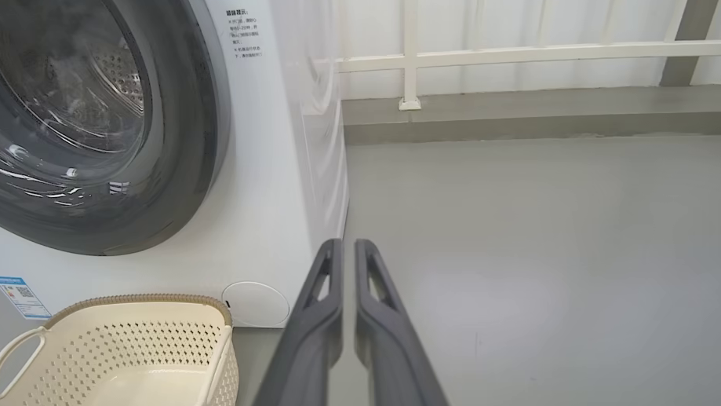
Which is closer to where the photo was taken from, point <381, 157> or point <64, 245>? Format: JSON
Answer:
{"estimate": "point <64, 245>"}
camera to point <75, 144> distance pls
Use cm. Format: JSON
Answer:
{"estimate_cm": 47.2}
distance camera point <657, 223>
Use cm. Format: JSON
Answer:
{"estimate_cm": 76.5}
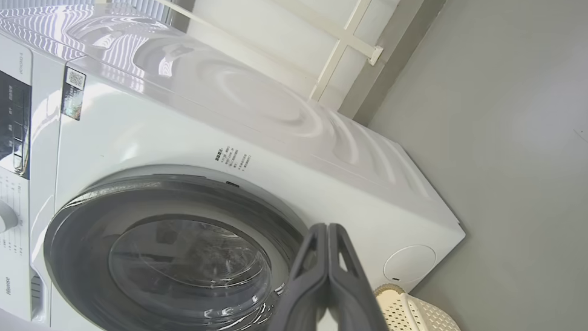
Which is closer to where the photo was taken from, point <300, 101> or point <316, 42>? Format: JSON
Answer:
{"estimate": "point <300, 101>"}
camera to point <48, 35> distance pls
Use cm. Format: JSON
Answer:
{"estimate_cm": 40.3}
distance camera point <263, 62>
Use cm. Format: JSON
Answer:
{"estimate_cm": 112.9}
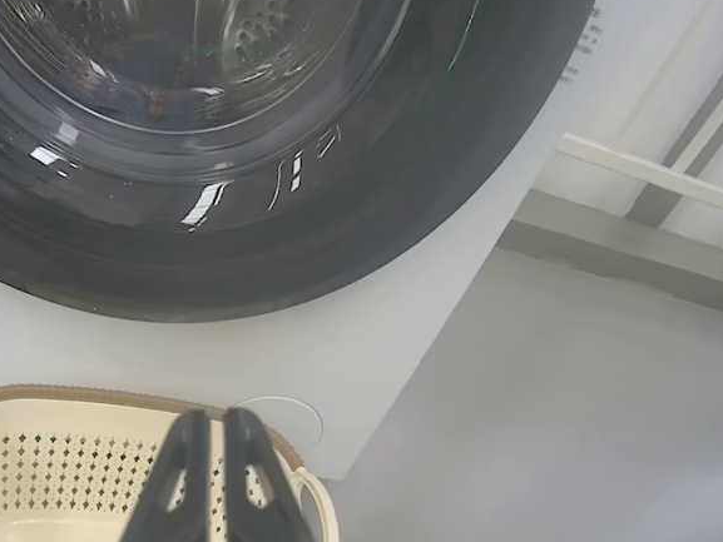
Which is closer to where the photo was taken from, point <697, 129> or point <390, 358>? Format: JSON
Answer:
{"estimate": "point <390, 358>"}
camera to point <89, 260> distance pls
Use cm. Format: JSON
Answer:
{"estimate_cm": 38.5}
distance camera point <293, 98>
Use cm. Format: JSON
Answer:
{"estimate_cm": 40.9}
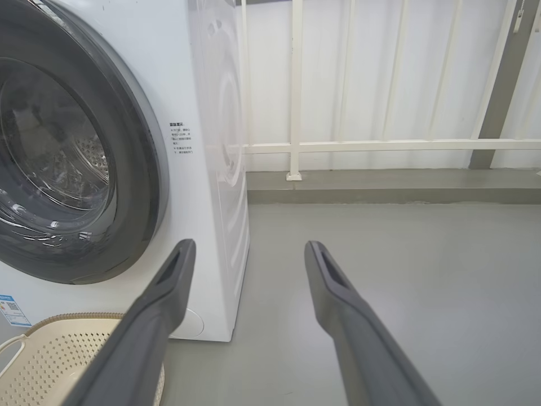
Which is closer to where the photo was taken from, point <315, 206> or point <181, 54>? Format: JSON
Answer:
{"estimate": "point <181, 54>"}
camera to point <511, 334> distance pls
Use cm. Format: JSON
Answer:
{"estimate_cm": 59.4}
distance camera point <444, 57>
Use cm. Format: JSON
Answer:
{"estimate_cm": 102.7}
